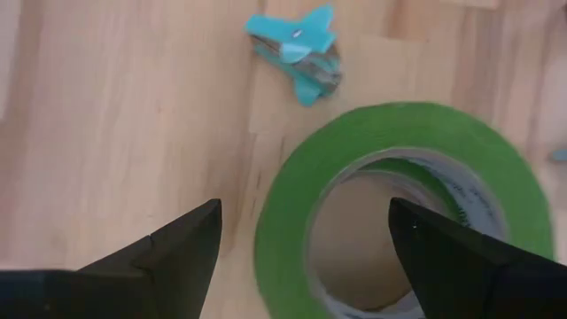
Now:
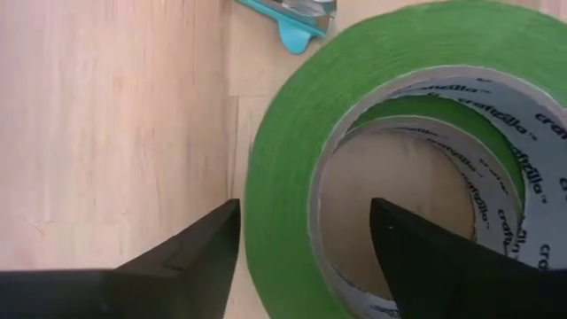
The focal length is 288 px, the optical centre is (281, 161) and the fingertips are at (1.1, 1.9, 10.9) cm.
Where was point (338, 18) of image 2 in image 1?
[342, 84]
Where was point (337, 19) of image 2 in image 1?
[341, 88]
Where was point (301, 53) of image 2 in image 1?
[309, 106]
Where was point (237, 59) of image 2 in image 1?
[258, 102]
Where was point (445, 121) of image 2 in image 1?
[416, 181]
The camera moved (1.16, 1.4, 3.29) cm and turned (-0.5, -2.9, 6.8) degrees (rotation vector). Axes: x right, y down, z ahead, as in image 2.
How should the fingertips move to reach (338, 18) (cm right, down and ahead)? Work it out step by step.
Match in image 1: (342, 84)
Lens distortion: small
With the camera's turn undone = (342, 84) rotated by (0.5, 2.9, -6.8) degrees = (348, 73)
Parallax in y = 73 - 18 = 55 px
Pixels from centre = 73 - 161 = -88 px
Depth = (focal length · move down - pixels from centre · move ahead) / parallax = (288 · 1.4 - (-88) · 3.29) / 55 = (403.2 - (-289.52)) / 55 = 692.72 / 55 = 12.6 cm
Right of the camera = (x - centre x) · depth / focal length = (338 - 281) · 12.6 / 288 = 2.5 cm
Down from the camera = (y - centre y) · depth / focal length = (18 - 161) · 12.6 / 288 = -6.3 cm
From the fingertips = (right, down, depth) - fingertips = (2.5, -6.3, 12.6) - (1.1, 1.9, 10.9) = (1.4, -8.2, 1.7) cm
Between the fingers? no
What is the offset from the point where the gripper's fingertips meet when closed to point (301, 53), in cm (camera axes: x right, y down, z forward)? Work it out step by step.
Match in image 1: (309, 106)
Lens distortion: small
With the camera's turn undone = (309, 106) rotated by (0.5, 2.9, -6.8) degrees = (317, 99)
Parallax in y = 99 - 53 = 46 px
Pixels from centre = 99 - 161 = -62 px
Depth = (focal length · move down - pixels from centre · move ahead) / parallax = (288 · 1.4 - (-62) · 3.29) / 46 = (403.2 - (-203.98)) / 46 = 607.18 / 46 = 13.2 cm
Right of the camera = (x - centre x) · depth / focal length = (301 - 281) · 13.2 / 288 = 0.9 cm
Down from the camera = (y - centre y) · depth / focal length = (53 - 161) · 13.2 / 288 = -4.9 cm
From the fingertips = (right, down, depth) - fingertips = (0.9, -4.9, 13.2) - (1.1, 1.9, 10.9) = (-0.2, -6.8, 2.3) cm
Between the fingers? no
